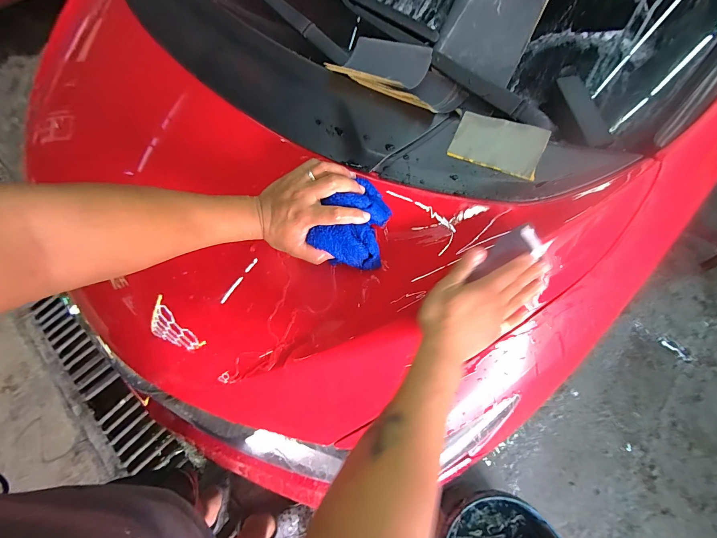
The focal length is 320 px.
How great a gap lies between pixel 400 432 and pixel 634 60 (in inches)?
22.94

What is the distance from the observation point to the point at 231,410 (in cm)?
50.9

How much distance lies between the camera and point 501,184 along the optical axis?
1.410 ft

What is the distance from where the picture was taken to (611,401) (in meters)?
1.197

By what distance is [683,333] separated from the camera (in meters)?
1.315

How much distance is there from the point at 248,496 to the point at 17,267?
1.202m

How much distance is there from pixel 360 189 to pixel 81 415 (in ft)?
5.254

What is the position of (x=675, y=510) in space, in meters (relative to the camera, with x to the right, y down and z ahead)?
(1.079, 0.822, 1.071)

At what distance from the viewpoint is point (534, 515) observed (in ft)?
2.643

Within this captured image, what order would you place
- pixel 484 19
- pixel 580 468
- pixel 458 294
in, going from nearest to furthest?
pixel 458 294, pixel 484 19, pixel 580 468

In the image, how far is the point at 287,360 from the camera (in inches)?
18.22

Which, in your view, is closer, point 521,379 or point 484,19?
point 521,379

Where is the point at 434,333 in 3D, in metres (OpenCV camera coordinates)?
(0.085, 0.072, 0.352)

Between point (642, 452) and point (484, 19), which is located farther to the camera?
point (642, 452)

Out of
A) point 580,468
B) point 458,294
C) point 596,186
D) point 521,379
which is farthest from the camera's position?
point 580,468

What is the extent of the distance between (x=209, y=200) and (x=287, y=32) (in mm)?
442

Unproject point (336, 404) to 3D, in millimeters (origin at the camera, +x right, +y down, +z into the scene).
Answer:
(-32, 200, 464)

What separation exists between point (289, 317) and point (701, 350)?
171.4cm

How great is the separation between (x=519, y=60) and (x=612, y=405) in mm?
1305

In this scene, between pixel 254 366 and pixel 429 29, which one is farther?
pixel 429 29

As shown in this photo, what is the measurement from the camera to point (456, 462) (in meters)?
0.509

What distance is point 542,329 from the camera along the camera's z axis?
44.3 cm

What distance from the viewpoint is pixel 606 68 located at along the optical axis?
452mm
